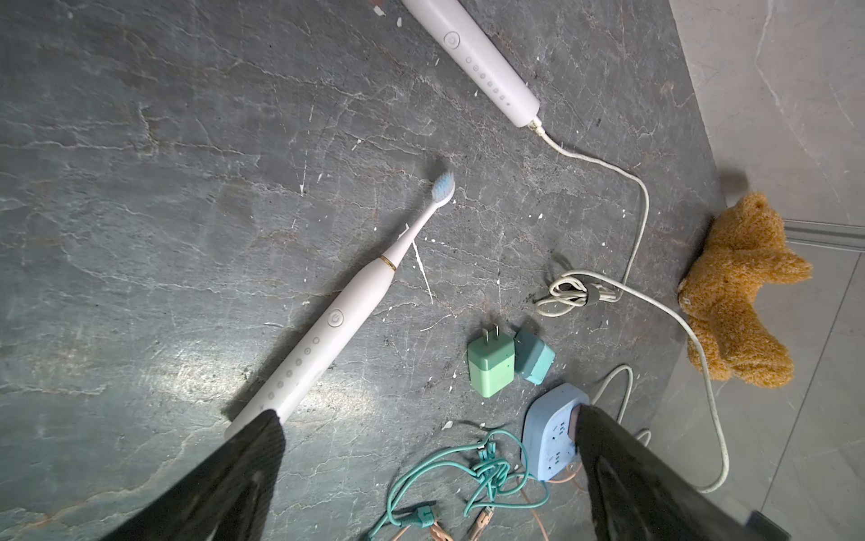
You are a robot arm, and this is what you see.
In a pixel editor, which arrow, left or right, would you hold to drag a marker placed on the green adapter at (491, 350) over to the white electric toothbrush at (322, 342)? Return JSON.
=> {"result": "left"}
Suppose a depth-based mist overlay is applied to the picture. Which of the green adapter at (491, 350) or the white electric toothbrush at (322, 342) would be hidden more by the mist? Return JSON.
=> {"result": "the green adapter"}
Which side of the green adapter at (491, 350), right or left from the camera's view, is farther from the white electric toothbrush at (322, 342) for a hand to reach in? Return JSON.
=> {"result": "right"}
